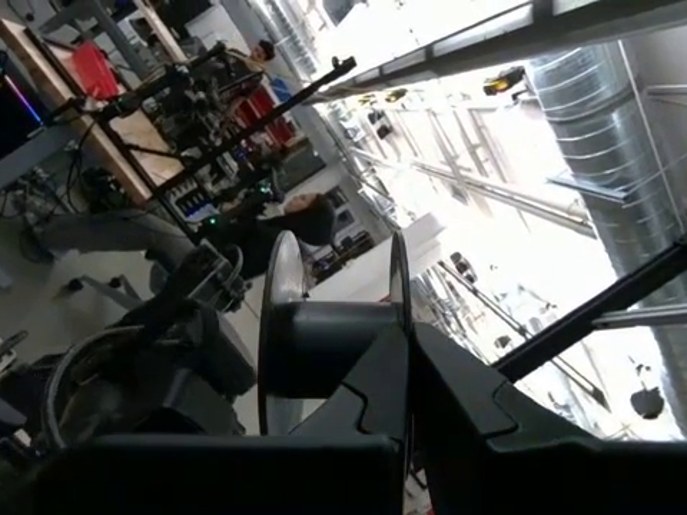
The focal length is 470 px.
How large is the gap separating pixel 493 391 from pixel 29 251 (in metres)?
2.896

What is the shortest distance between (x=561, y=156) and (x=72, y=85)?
2696 mm

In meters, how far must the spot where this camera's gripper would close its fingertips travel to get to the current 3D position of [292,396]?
0.031

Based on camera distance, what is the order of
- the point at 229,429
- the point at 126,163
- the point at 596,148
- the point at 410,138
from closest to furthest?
1. the point at 229,429
2. the point at 126,163
3. the point at 596,148
4. the point at 410,138

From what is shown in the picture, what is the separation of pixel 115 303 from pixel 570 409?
4258 millimetres

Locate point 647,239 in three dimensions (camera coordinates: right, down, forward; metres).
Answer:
(1.901, -0.112, 2.813)

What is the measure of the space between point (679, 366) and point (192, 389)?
3842 mm

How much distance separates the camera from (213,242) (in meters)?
2.422

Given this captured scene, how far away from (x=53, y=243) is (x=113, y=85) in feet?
3.013

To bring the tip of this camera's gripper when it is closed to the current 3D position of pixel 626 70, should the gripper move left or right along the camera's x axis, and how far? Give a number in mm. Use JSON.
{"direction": "right", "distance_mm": 1481}

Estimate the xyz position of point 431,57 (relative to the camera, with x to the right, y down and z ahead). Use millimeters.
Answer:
(542, -1228, 2835)

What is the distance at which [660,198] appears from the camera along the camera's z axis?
8.773ft

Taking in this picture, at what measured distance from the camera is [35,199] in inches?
97.26

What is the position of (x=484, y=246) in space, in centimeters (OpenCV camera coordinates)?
(164.4, -12.4, 535.0)

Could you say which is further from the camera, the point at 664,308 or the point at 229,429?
the point at 664,308

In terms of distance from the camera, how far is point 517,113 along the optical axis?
371.8 cm

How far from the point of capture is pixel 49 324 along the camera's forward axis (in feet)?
7.470

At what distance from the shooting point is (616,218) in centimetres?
282.2

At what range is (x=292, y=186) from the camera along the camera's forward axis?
5.849 meters

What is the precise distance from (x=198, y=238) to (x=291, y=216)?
55.8 centimetres

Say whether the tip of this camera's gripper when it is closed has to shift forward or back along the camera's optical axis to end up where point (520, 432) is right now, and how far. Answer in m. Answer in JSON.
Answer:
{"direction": "back", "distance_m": 0.053}

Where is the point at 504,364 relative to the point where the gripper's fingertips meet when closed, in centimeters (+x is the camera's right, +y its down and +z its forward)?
(22.7, 13.9, 57.2)

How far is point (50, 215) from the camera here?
2.490 m

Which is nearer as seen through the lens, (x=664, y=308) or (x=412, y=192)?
(x=664, y=308)

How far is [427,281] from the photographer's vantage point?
5.675m

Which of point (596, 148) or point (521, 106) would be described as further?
point (521, 106)

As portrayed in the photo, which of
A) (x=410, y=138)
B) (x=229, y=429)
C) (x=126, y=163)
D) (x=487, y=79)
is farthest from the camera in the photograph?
(x=410, y=138)
